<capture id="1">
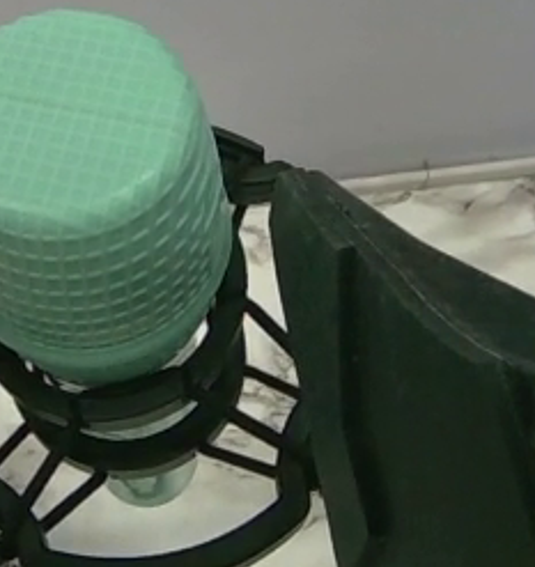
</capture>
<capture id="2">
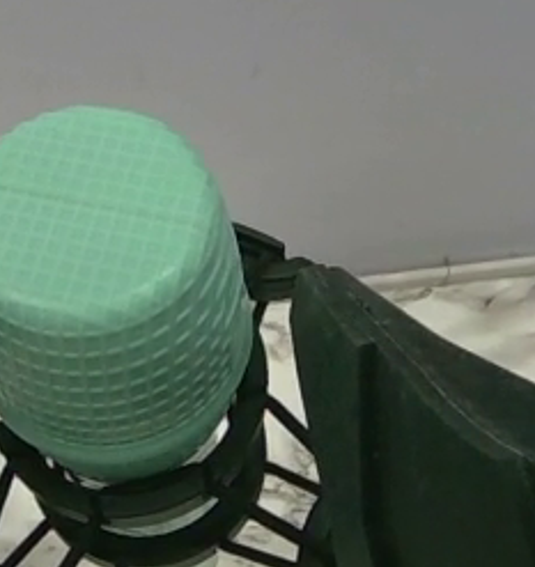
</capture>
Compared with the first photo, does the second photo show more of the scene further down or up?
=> up
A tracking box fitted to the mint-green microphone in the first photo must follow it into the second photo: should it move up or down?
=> down
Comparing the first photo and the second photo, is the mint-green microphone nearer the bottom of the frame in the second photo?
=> yes
